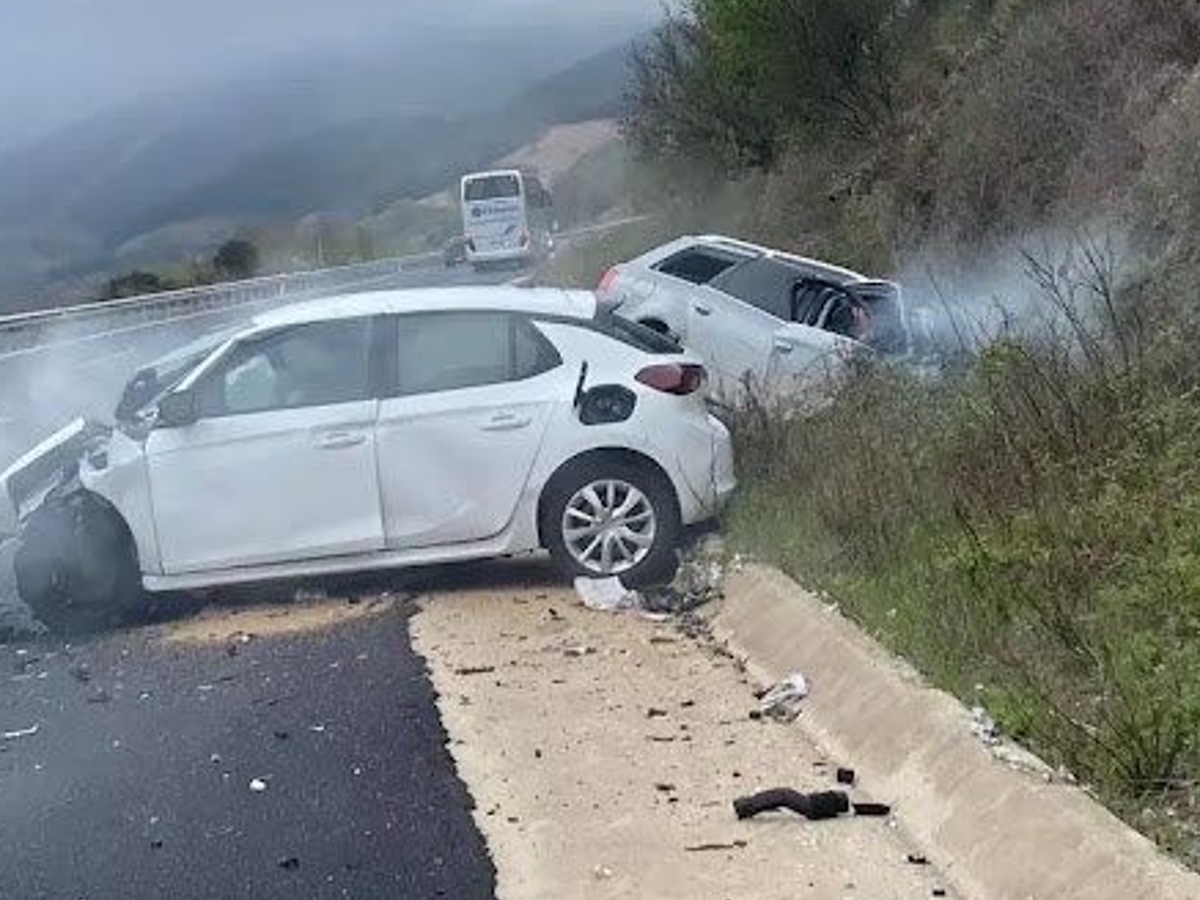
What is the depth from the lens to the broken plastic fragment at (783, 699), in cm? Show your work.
Opposite edges: (749, 716), (809, 683)
True size parallel to the image plane ≈ 28.8 cm
Apparent size = √((809 - 749)² + (716 - 683)²) = 68 px
Focal length ≈ 1930 px
Depth = focal length × true size / apparent size = 1930 × 28.8 / 68 = 817.4 cm
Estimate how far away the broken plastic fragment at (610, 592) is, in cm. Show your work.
Opposite edges: (575, 594), (638, 594)
True size parallel to the image plane ≈ 34.2 cm
Apparent size = 638 - 575 = 63 px
Depth = focal length × true size / apparent size = 1930 × 34.2 / 63 = 1047.7 cm
